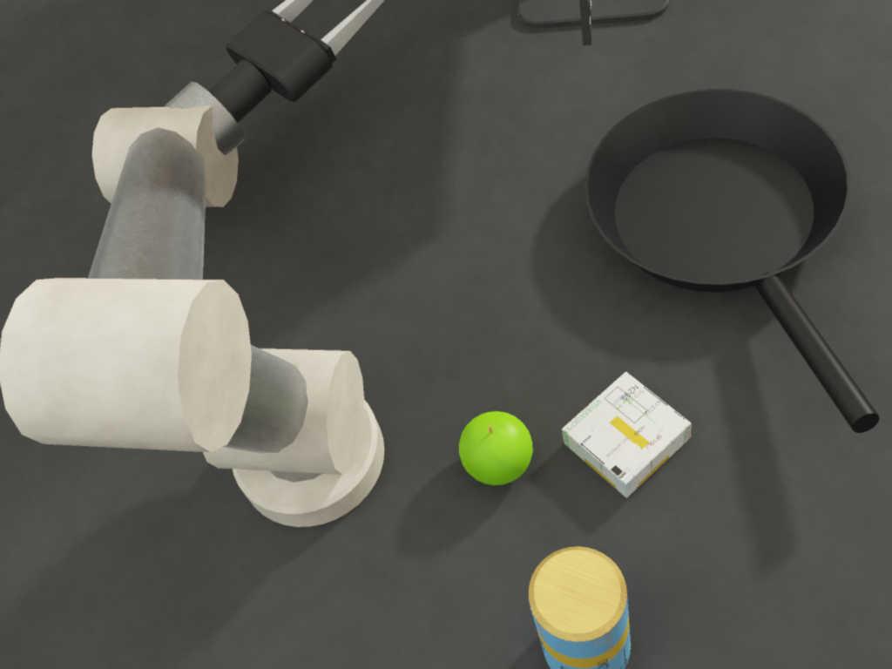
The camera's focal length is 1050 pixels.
The estimated distance from the can at (581, 610) to the box at (626, 434) is 8 in.
The camera sees the pan at (728, 206) at a depth of 40 in.
The spot at (624, 250) has a depth from the camera of 38 in.
The Euclidean distance from the spot at (683, 18) to the pan at (728, 206) measures 11 in.
Looking through the camera, the can at (581, 610) is about 27 in away.
